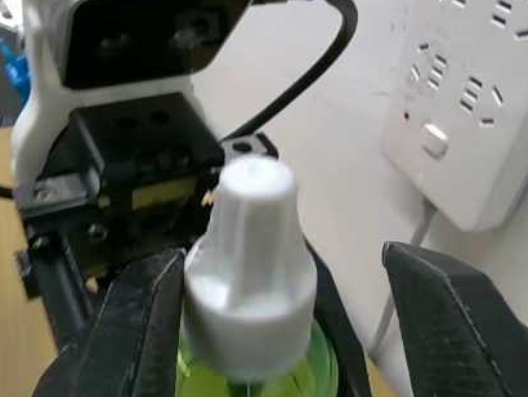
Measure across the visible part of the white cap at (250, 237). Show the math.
True size ≈ 4.5 cm
Opposite edges: (250, 156), (250, 382)
Size in pixels = 382 - 156 = 226 px
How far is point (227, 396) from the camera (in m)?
0.113
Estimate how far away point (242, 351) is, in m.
0.096
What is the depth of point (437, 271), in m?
0.081
